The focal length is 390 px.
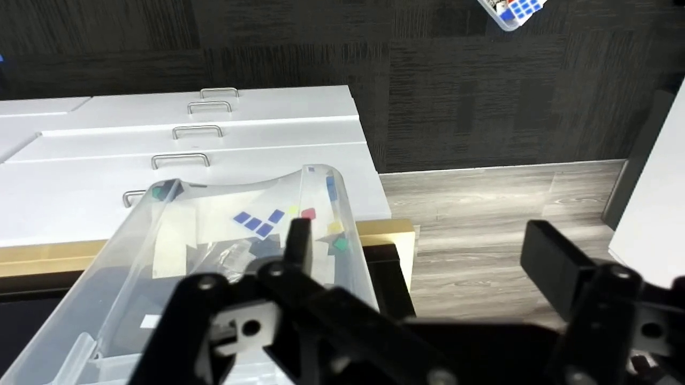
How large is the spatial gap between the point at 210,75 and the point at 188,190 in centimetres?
95.3

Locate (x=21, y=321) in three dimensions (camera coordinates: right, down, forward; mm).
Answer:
(-424, 167, 515)

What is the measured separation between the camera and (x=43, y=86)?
1252 mm

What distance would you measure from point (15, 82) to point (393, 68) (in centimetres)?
120.9

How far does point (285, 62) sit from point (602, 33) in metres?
1.084

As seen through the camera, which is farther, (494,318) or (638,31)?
(494,318)

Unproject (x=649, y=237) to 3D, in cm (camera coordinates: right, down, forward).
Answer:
(122.4, 17.3, 157.9)

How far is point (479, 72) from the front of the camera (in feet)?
4.512

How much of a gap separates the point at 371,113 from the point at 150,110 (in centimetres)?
71.9

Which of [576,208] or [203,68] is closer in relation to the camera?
[203,68]

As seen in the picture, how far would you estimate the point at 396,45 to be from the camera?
1296 millimetres

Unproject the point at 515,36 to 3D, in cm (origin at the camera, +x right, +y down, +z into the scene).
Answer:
(57.2, -53.1, 132.0)

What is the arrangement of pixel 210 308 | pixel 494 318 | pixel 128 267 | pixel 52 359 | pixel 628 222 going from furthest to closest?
pixel 494 318 → pixel 628 222 → pixel 128 267 → pixel 52 359 → pixel 210 308

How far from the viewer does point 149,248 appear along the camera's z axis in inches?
14.01

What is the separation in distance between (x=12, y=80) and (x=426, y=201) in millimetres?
1502

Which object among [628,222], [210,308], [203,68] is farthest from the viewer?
[628,222]

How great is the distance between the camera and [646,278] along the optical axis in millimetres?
1601

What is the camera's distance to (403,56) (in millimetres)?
1316

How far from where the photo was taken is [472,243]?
182.4 centimetres

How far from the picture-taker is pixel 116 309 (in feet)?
0.940

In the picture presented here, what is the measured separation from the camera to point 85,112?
1.072 m

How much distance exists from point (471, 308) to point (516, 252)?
1.323 ft

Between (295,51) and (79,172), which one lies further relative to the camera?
(295,51)
